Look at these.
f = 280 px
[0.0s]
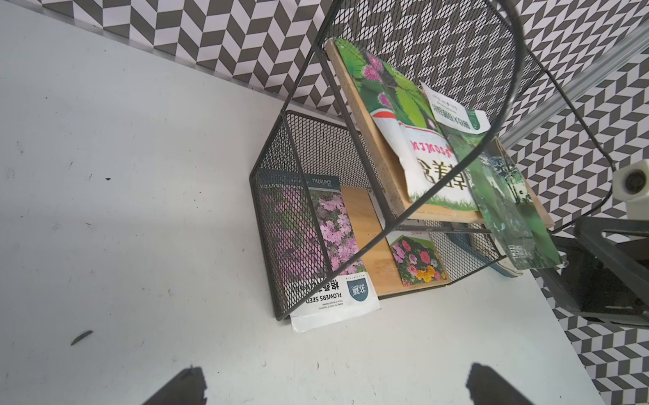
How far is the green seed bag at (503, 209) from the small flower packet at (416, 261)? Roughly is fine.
approx. 0.18m
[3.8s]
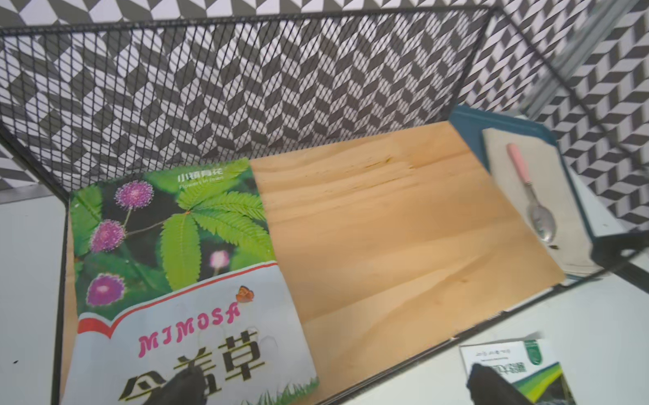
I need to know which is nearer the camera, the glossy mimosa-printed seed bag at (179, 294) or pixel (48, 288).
the glossy mimosa-printed seed bag at (179, 294)
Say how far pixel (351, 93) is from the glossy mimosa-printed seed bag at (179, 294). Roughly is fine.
approx. 0.38m
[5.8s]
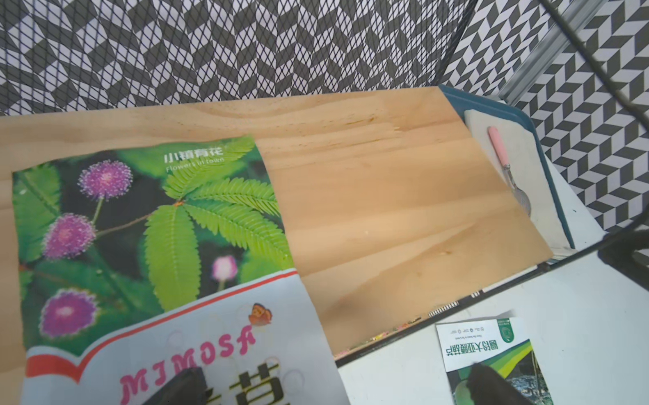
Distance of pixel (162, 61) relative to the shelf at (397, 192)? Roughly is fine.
approx. 0.31m
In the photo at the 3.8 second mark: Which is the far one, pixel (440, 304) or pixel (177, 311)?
pixel (440, 304)
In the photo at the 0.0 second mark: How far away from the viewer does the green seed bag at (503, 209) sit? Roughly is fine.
approx. 0.25m
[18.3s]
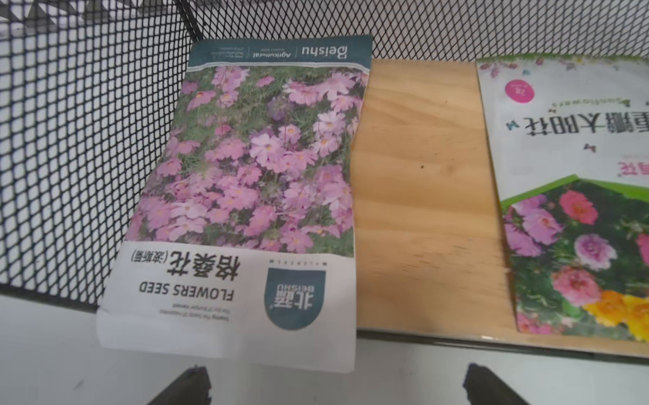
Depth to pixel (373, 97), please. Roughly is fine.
approx. 0.18m
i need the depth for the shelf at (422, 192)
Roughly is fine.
approx. 0.15m
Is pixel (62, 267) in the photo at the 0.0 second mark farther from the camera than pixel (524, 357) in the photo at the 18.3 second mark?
yes
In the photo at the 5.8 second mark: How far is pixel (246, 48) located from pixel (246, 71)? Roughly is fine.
approx. 0.03m
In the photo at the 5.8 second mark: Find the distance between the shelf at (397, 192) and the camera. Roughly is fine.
approx. 0.17m
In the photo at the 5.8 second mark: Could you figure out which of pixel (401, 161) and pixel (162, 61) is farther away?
pixel (162, 61)
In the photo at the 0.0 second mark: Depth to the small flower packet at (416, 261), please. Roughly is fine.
approx. 0.41m
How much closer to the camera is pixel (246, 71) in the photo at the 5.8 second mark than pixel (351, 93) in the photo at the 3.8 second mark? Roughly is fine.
0.07m
